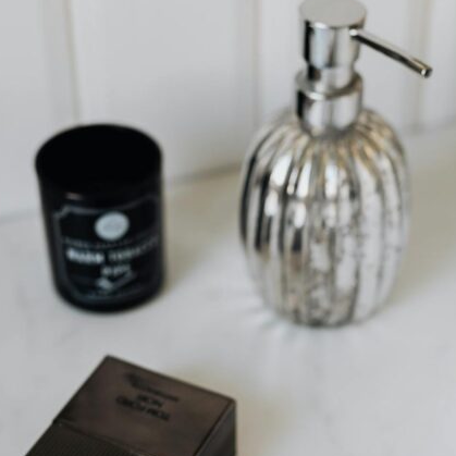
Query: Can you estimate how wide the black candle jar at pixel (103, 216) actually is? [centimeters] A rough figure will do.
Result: About 6 centimeters.
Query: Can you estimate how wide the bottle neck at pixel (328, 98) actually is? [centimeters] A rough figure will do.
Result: About 3 centimeters.
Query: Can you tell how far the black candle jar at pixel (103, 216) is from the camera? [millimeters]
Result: About 869 millimeters.
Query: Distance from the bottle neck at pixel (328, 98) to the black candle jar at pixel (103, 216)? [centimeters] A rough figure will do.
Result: About 12 centimeters.
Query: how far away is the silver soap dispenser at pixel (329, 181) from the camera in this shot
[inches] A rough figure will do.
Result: About 34 inches.
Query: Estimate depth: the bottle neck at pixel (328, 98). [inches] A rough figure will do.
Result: About 34 inches.
